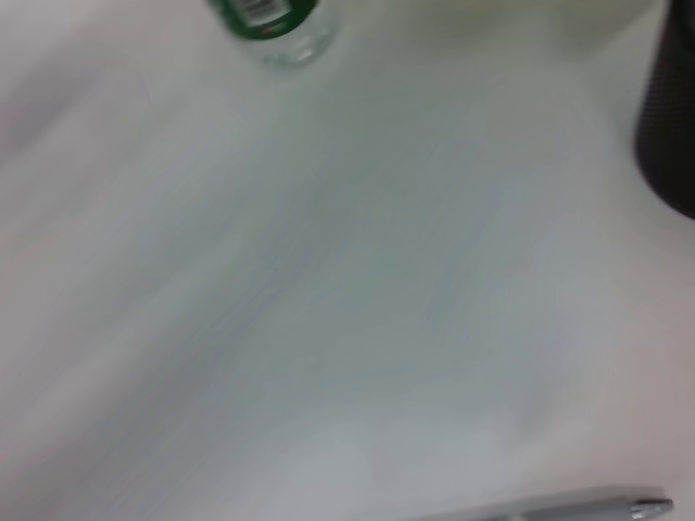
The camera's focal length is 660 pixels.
Along the camera's viewing axis, point x=391, y=64 is 344 millimetres out.
Point x=91, y=250 and point x=199, y=410 are 112 millimetres apart.
Point x=209, y=30 appears at a camera distance of 383 millimetres.
The camera is separated from point x=482, y=432 by 277 millimetres.
